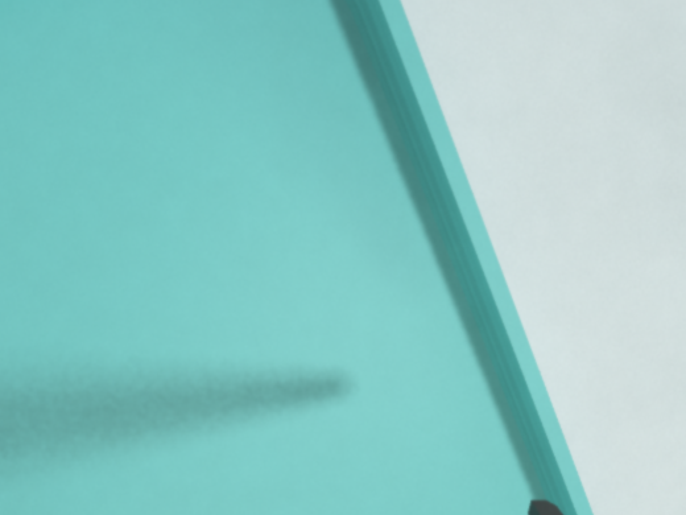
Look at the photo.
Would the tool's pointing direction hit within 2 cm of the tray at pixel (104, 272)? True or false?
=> False
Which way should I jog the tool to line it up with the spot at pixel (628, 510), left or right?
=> right
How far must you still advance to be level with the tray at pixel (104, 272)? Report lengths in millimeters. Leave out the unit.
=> 25
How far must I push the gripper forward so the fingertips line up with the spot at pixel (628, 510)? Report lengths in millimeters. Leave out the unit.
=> 50
